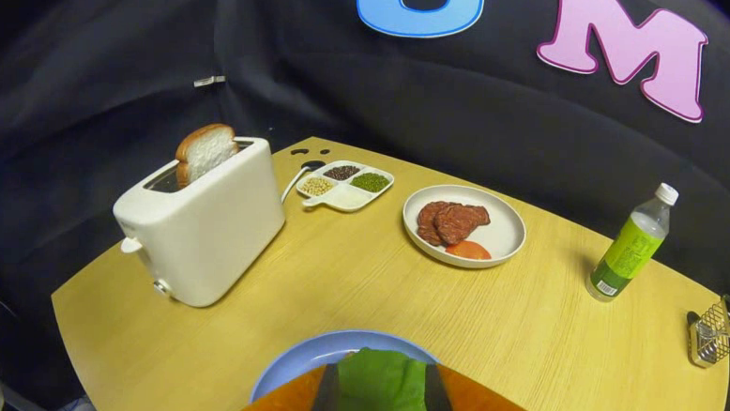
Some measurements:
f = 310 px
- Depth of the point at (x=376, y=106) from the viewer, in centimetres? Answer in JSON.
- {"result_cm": 70.9}
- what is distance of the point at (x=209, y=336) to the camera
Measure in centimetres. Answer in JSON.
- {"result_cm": 30.8}
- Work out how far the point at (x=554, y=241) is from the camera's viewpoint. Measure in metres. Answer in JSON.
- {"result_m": 0.452}
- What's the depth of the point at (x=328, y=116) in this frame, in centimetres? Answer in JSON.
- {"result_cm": 80.6}
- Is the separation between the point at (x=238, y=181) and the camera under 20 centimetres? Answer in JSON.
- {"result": false}
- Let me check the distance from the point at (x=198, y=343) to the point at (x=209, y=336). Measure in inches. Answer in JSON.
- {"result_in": 0.8}
